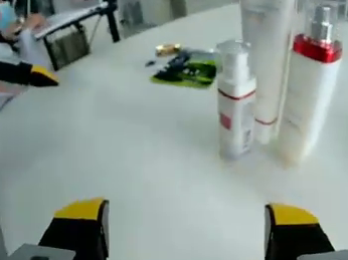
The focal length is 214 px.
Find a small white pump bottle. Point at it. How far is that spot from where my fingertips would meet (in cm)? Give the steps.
Where the fingertips would meet: pixel (205, 193), depth ≈ 12.8 cm
Small white pump bottle: pixel (234, 102), depth ≈ 17.4 cm
Forward = object depth - fingertip depth = 17.4 - 12.8 = 4.6 cm
Right of the fingertips ≈ 2.8 cm
Down from the fingertips ≈ -6.0 cm
Distance = √(forward² + right² + down²) = √(4.6² + 2.8² + (-6.0)²) = 8.1 cm
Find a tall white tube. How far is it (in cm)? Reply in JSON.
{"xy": [266, 46], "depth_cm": 16.9}
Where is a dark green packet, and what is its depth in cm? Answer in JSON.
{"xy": [189, 68], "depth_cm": 40.2}
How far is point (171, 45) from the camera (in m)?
0.534
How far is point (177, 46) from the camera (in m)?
0.516
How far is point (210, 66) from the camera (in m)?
0.400
